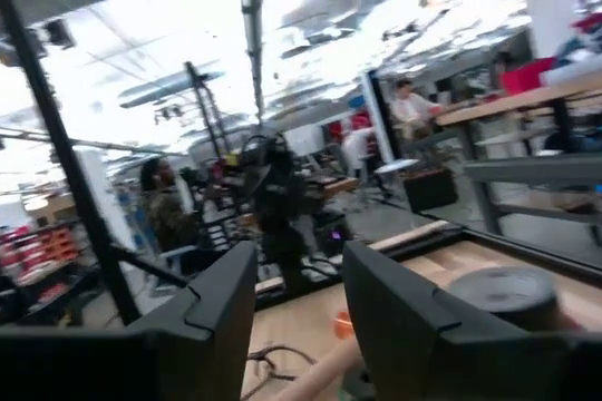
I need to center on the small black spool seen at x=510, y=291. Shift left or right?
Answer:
Right
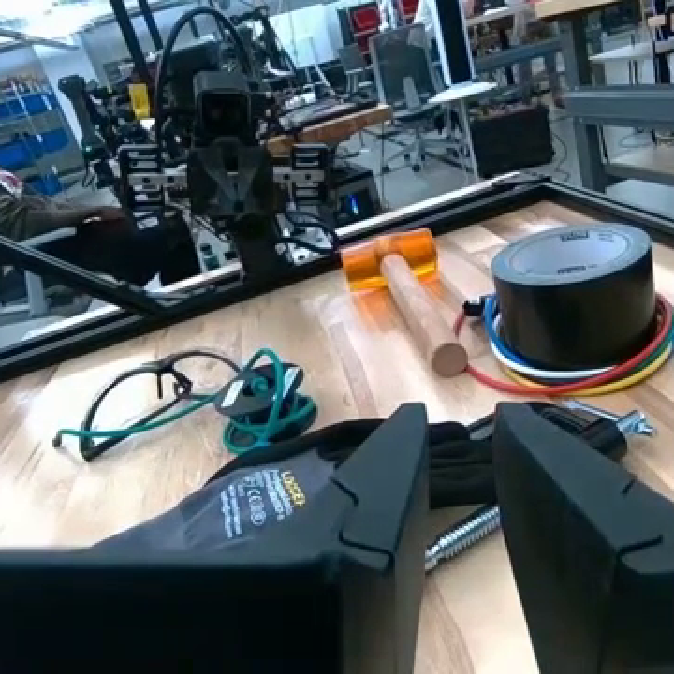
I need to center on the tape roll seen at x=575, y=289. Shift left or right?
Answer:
Right
